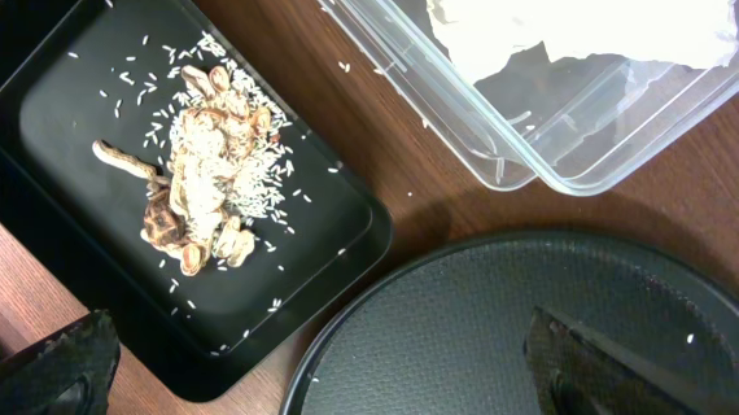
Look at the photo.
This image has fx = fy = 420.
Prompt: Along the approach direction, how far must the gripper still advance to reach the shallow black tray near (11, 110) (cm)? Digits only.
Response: 21.5

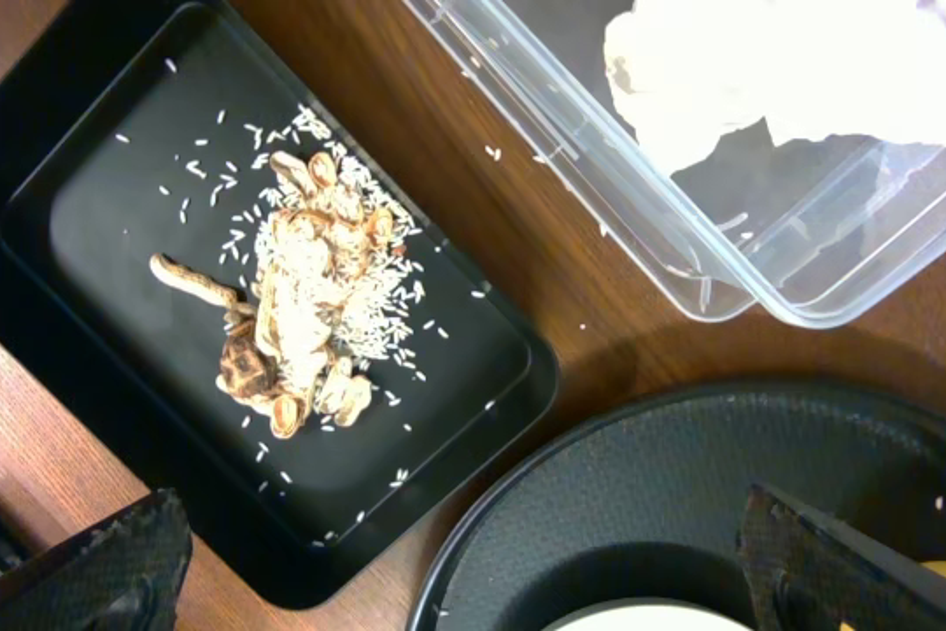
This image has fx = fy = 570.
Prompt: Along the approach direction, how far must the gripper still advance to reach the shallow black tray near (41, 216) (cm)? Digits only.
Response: 21.3

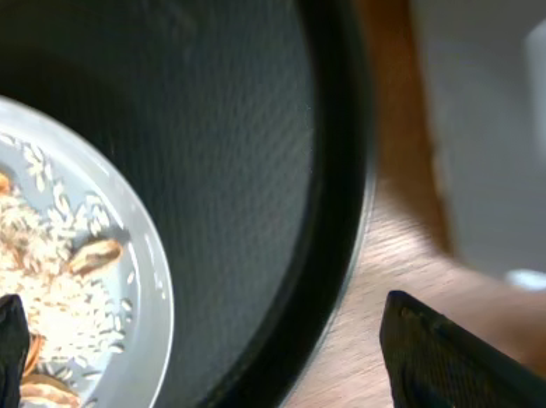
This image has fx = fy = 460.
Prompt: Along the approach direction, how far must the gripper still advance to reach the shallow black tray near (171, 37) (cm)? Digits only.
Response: 13.3

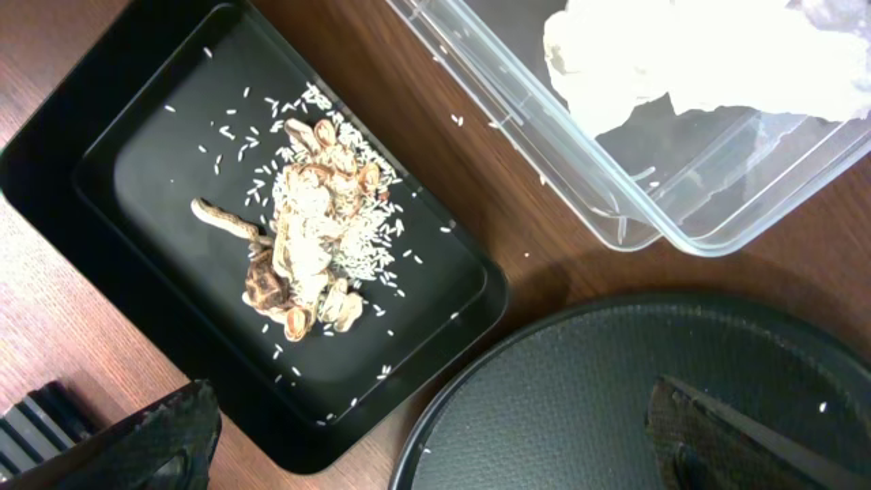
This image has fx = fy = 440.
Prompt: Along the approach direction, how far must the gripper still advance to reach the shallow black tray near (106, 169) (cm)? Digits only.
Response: 21.4

